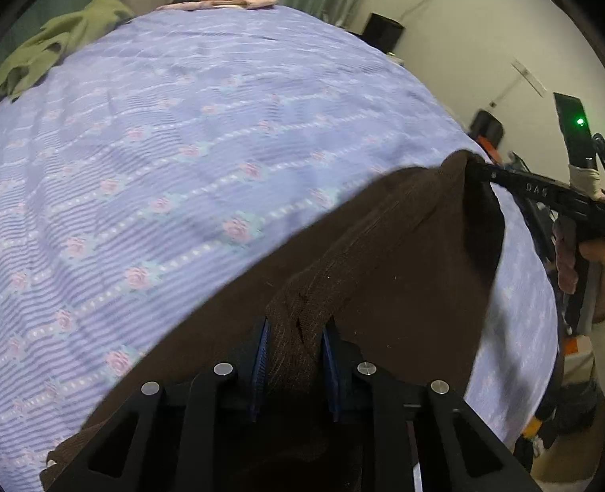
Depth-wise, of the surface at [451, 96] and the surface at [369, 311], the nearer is the surface at [369, 311].
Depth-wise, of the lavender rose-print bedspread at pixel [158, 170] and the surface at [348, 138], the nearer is the lavender rose-print bedspread at pixel [158, 170].
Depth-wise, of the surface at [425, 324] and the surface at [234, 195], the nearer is the surface at [425, 324].
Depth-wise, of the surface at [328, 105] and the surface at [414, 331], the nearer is the surface at [414, 331].
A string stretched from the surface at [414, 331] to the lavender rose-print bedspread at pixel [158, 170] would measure 25.7 cm.
